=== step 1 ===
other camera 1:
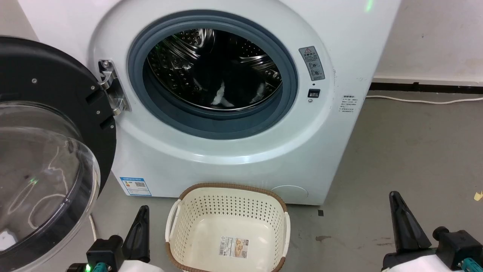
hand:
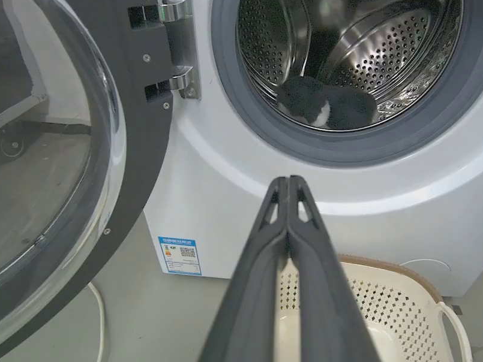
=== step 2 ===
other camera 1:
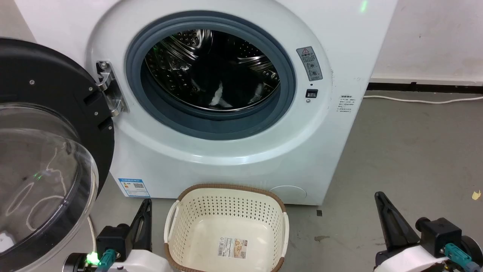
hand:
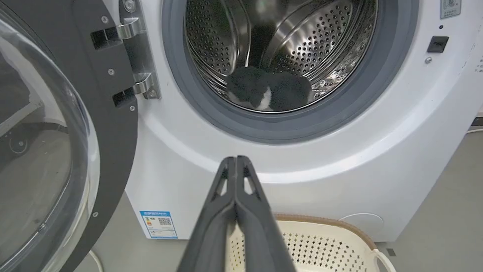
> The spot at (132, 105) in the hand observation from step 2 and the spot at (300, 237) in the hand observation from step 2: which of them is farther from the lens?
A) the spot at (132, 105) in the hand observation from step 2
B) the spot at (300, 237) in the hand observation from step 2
B) the spot at (300, 237) in the hand observation from step 2
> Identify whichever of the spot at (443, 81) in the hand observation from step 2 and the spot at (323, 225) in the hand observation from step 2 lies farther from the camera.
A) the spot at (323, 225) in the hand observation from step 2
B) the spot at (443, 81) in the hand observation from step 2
A) the spot at (323, 225) in the hand observation from step 2
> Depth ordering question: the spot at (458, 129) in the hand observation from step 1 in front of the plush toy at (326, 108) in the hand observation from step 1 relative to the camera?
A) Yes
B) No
A) Yes
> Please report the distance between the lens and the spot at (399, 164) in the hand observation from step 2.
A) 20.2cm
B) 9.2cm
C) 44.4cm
C) 44.4cm
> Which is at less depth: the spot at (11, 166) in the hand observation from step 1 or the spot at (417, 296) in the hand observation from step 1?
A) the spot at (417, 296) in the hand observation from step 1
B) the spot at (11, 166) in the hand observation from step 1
B) the spot at (11, 166) in the hand observation from step 1
